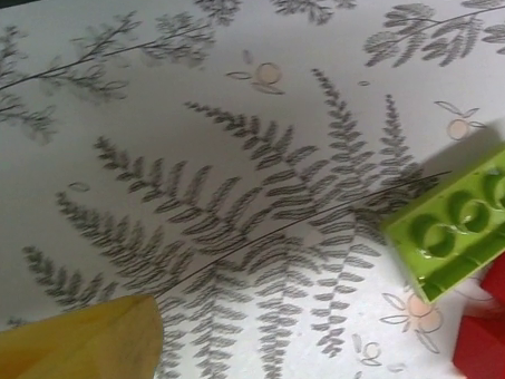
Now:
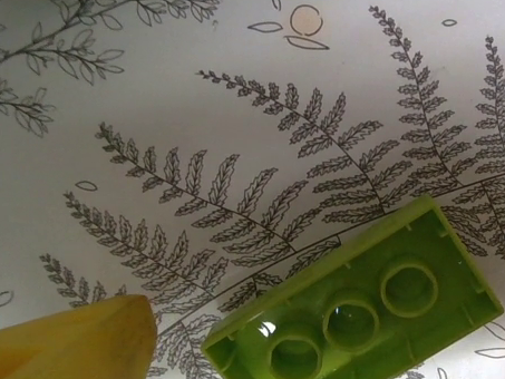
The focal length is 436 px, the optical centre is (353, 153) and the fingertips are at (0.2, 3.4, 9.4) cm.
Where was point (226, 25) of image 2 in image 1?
[210, 71]
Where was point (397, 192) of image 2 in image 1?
[326, 197]
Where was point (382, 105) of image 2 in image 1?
[318, 135]
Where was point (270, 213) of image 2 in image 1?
[232, 211]
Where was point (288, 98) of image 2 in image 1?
[252, 126]
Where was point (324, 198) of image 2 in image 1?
[274, 201]
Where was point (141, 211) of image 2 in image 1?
[124, 209]
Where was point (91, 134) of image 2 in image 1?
[90, 144]
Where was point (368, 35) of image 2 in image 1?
[310, 87]
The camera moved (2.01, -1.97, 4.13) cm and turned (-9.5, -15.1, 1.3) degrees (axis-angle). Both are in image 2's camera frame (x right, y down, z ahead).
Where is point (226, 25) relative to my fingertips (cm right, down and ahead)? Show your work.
Match in image 1: (210, 71)
Lens distortion: small
Without the rotation = (210, 71) rotated by (9.5, 15.1, -1.3) degrees = (324, 1)
Disparity in x = 324 − 226 = 98 px
Pixels from centre = 324 − 353 = -29 px
Depth = (focal length × move right − pixels from centre × move ahead) ÷ disparity = (436 × 2.01 − (-29) × 4.13) ÷ 98 = (876.36 − (-119.77)) ÷ 98 = 996.13 ÷ 98 = 10.2 cm
Right of the camera = (x − centre x) × depth ÷ focal length = (226 − 353) × 10.2 ÷ 436 = -3.0 cm
Down from the camera = (y − centre y) × depth ÷ focal length = (25 − 153) × 10.2 ÷ 436 = -3.0 cm
From the fingertips = (right, down, depth) − fingertips = (-3.0, -3.0, 10.2) − (0.2, 3.4, 9.4) = (-3.2, -6.4, 0.8) cm
Between the fingers? no
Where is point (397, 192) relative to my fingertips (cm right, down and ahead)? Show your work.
Match in image 1: (326, 197)
Lens distortion: small
Without the rotation = (326, 197) rotated by (9.5, 15.1, -1.3) degrees = (443, 124)
Disparity in y = 124 − 192 = -68 px
Pixels from centre = 124 − 153 = -29 px
Depth = (focal length × move down − pixels from centre × move ahead) ÷ disparity = (436 × (-1.97) − (-29) × 4.13) ÷ (-68) = (-858.92 − (-119.77)) ÷ (-68) = -739.15 ÷ (-68) = 10.9 cm
Right of the camera = (x − centre x) × depth ÷ focal length = (397 − 353) × 10.9 ÷ 436 = 1.1 cm
Down from the camera = (y − centre y) × depth ÷ focal length = (192 − 153) × 10.9 ÷ 436 = 1.0 cm
From the fingertips = (right, down, depth) − fingertips = (1.1, 1.0, 10.9) − (0.2, 3.4, 9.4) = (0.9, -2.4, 1.5) cm
Between the fingers? no
